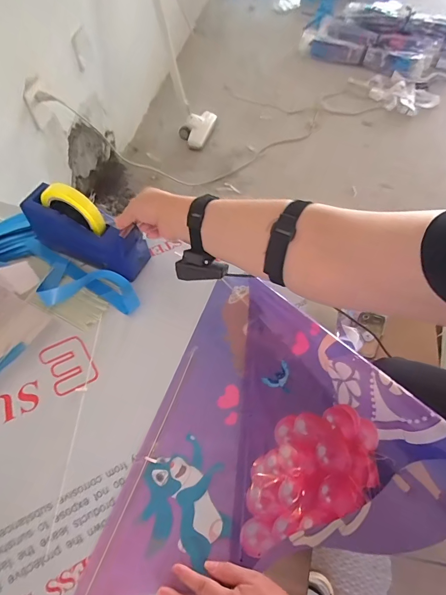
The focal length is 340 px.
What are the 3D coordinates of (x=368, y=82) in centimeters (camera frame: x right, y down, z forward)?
(72.0, -102.9, 184.9)

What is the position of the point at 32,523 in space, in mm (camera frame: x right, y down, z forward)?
(-248, 296, 411)

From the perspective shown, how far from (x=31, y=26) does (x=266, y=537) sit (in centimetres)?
131.1

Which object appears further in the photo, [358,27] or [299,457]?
[358,27]

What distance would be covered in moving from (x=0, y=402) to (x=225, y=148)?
1357 millimetres

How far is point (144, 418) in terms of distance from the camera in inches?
19.74

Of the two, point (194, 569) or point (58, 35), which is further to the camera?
point (58, 35)

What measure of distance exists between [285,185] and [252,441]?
4.197 ft

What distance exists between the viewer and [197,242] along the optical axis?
473mm

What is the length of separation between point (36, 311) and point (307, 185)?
125.2 cm

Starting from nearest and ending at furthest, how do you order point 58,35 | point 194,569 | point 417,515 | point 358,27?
point 194,569
point 417,515
point 58,35
point 358,27

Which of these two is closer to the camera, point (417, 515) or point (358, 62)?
point (417, 515)

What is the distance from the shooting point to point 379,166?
154.3cm

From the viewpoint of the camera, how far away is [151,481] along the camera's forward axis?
442 millimetres

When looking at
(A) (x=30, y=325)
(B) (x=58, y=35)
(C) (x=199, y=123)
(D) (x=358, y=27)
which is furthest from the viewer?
(D) (x=358, y=27)

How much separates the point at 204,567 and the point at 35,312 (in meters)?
0.48

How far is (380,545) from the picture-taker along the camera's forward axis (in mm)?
409

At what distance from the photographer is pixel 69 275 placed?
636mm

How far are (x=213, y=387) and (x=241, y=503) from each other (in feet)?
0.57

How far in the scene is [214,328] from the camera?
22.89 inches

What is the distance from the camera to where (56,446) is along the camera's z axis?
0.47m

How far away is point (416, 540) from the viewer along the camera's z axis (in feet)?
1.34

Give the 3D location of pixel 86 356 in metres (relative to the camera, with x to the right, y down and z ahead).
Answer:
(-0.221, 0.101, 0.549)
